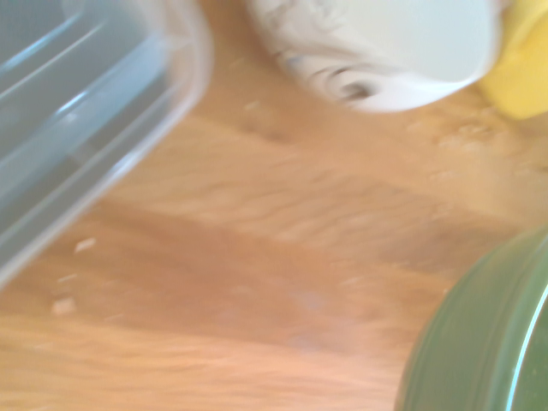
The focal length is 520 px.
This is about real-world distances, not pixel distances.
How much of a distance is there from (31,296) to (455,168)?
25.1 centimetres

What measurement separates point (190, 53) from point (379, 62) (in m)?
0.078

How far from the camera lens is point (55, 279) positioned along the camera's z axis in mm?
184

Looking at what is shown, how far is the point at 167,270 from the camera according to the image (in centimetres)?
20.7

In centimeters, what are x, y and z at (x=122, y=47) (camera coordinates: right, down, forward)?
(-4.8, -4.9, 16.5)

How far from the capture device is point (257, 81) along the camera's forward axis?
262 millimetres

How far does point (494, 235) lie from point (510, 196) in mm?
39

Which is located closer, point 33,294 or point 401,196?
point 33,294

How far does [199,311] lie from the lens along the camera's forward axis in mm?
208

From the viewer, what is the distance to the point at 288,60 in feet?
0.779

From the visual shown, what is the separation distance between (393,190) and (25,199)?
0.202m

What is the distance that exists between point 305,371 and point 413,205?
0.391ft

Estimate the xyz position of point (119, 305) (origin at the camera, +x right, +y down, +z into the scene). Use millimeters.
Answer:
(-57, 38, 192)

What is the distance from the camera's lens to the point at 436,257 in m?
0.291

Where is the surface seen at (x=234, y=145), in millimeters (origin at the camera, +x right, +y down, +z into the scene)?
(-19, -26, 243)

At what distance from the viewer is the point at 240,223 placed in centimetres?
23.1

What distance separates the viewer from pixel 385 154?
0.972 ft

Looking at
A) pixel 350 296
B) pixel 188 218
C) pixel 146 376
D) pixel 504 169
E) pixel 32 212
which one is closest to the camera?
pixel 32 212

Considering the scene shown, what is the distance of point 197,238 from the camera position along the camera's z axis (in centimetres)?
21.8

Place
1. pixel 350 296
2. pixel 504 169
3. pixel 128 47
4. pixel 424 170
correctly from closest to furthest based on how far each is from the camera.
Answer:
pixel 128 47
pixel 350 296
pixel 424 170
pixel 504 169

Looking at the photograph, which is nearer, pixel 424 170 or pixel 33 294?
pixel 33 294

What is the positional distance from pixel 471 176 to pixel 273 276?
0.167 m
